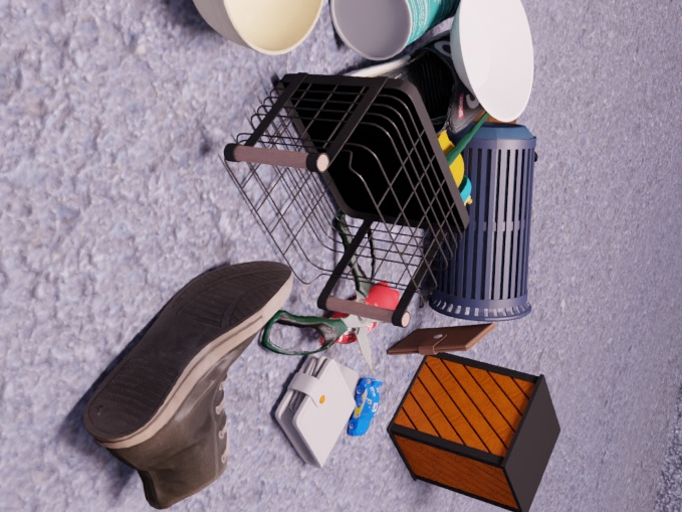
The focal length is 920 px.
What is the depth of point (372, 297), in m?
1.063
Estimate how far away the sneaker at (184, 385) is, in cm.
83.4
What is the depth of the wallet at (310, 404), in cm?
105.0
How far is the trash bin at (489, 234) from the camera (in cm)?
123.9
